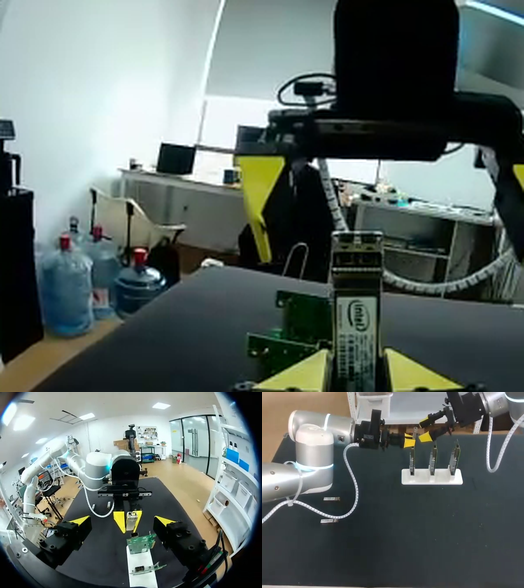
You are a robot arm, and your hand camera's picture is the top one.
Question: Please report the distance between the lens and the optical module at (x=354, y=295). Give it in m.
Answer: That's 0.098 meters.

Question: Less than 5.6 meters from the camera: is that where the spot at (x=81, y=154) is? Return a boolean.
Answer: true

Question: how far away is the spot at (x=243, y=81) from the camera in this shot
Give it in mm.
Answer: Around 3184 millimeters.

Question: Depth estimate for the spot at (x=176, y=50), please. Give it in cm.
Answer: I'd say 319.9 centimeters.

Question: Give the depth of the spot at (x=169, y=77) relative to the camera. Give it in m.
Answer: It's about 3.203 meters away.

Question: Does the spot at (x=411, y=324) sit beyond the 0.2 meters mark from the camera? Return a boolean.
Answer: true

